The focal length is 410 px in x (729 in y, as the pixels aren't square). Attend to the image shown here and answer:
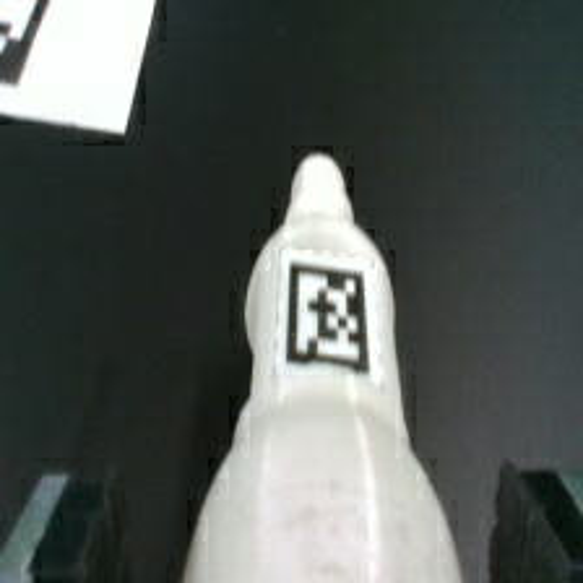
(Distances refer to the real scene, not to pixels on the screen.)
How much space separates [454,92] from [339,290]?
0.434 ft

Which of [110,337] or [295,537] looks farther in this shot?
[110,337]

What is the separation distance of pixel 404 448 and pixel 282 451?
0.99 inches

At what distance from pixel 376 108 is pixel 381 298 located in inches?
4.09

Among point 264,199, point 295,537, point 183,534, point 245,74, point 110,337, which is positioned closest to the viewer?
point 295,537

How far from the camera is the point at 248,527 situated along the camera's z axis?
0.224 ft

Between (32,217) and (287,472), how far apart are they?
0.450 ft

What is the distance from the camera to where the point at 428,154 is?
18.8 centimetres

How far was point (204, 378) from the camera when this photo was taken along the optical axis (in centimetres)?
14.0

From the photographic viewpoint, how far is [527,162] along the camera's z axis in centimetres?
19.1

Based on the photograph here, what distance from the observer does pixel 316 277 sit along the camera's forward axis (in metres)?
0.106

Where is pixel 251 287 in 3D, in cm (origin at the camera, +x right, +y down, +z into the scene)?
(-1.3, 0.0, 12.0)

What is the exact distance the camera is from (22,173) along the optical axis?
166 millimetres

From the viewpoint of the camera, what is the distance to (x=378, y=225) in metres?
0.171

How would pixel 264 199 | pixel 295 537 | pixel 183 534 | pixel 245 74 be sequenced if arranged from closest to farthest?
pixel 295 537 → pixel 183 534 → pixel 264 199 → pixel 245 74

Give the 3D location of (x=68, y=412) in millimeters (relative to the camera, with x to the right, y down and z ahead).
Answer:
(-73, 23, 133)

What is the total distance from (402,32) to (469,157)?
5.7cm

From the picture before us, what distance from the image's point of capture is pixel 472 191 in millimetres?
182

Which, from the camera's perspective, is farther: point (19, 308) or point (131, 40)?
point (131, 40)

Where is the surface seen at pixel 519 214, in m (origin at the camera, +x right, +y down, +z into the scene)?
(0.097, -0.018, 0.179)

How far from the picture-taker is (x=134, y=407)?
13.5cm

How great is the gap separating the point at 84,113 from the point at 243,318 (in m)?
0.093
